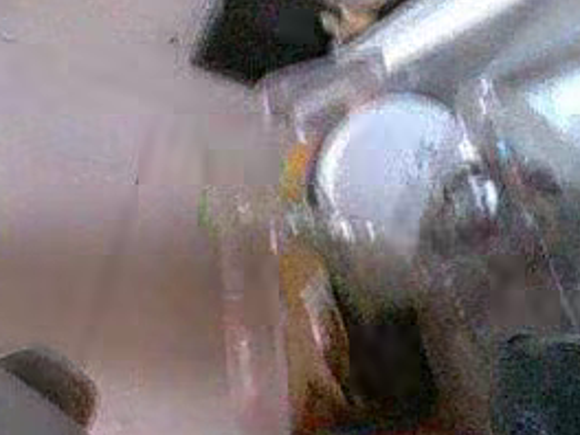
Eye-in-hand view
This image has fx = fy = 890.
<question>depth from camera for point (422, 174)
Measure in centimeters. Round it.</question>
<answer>32 centimeters</answer>
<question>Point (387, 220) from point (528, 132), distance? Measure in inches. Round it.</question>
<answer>2 inches</answer>
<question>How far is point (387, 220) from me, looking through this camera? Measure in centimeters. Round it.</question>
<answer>32 centimeters</answer>
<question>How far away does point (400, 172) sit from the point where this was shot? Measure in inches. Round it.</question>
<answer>13 inches</answer>
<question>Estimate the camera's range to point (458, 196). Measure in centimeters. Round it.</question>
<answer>30 centimeters</answer>
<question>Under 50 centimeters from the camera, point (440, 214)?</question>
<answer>yes</answer>
